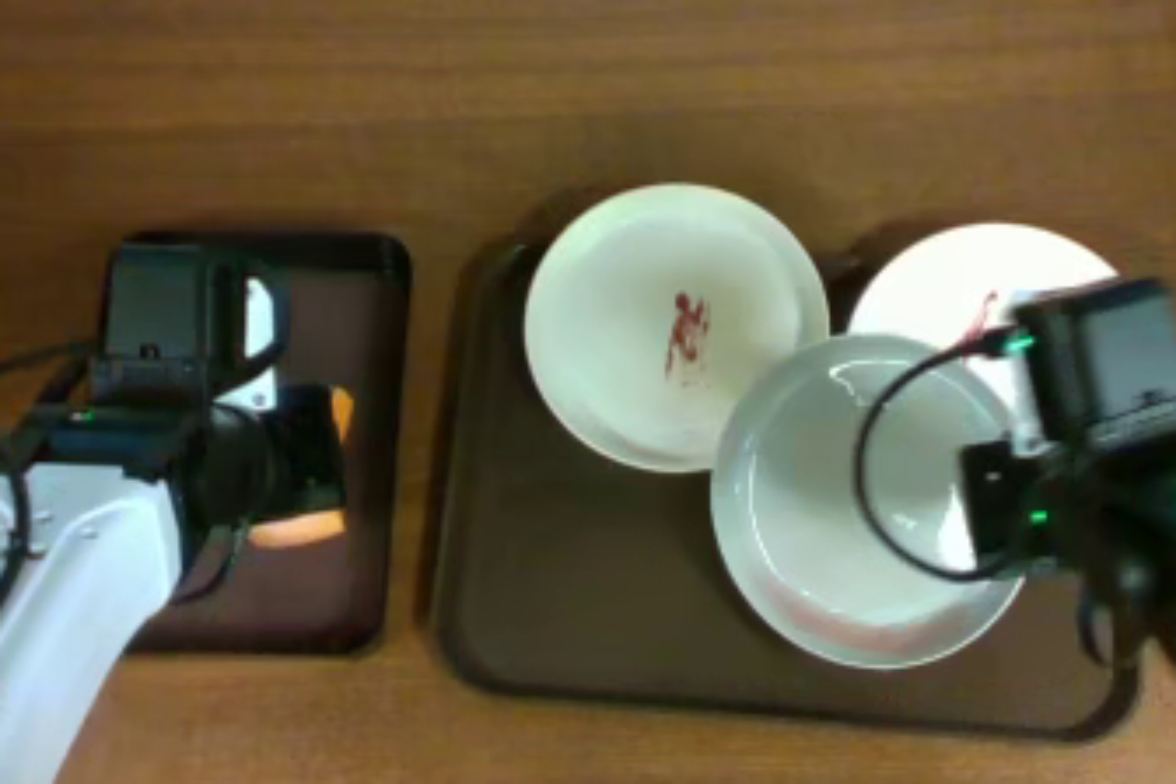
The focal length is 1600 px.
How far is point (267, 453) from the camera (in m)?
0.769
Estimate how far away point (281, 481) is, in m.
0.799
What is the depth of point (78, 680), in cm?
53.9
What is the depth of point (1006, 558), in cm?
74.4
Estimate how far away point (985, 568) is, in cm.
74.5
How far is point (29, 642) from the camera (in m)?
0.513
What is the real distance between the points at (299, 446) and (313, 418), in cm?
1.6
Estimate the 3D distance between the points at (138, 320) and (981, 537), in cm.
39.0
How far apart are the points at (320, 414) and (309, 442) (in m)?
0.015
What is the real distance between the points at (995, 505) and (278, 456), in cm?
34.6
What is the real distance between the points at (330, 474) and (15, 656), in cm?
29.9
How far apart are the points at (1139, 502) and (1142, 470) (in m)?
0.048
